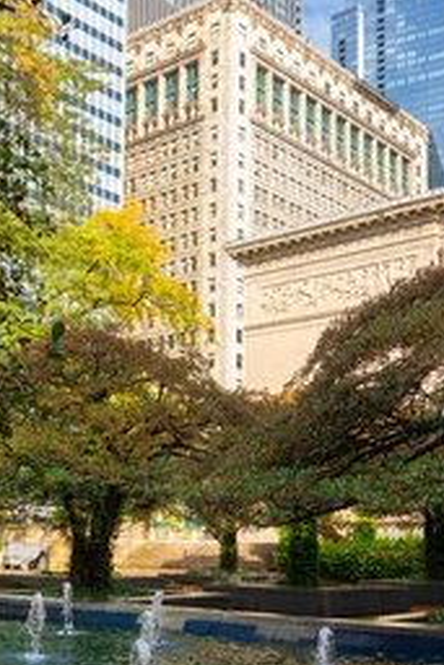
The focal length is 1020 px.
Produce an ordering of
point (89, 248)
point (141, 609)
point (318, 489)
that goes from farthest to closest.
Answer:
point (89, 248) > point (141, 609) > point (318, 489)

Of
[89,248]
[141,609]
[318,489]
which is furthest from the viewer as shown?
[89,248]

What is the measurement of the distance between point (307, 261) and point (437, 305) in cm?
4518

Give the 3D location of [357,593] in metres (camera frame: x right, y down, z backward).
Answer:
(2.75, 5.32, -20.35)

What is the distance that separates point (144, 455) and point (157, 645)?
6692 millimetres

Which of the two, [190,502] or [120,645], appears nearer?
[120,645]

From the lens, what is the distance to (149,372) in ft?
78.0

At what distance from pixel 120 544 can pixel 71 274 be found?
20703 millimetres

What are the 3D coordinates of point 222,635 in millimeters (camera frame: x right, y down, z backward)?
(-10, 5471, -18054)

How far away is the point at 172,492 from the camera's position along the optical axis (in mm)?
21229

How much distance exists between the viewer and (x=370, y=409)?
1678cm

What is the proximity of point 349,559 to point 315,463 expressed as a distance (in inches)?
457

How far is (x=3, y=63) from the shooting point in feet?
102

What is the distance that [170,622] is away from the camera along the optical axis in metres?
18.8

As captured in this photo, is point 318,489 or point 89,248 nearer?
point 318,489

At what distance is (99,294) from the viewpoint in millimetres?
32271

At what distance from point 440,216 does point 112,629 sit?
39.4m

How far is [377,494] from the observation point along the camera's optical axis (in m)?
15.1

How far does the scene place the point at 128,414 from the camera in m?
23.1

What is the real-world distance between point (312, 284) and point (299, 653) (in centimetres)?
4630

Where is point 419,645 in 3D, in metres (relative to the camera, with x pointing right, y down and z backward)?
(3.05, 4.83, -15.30)

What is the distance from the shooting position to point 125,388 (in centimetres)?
2393
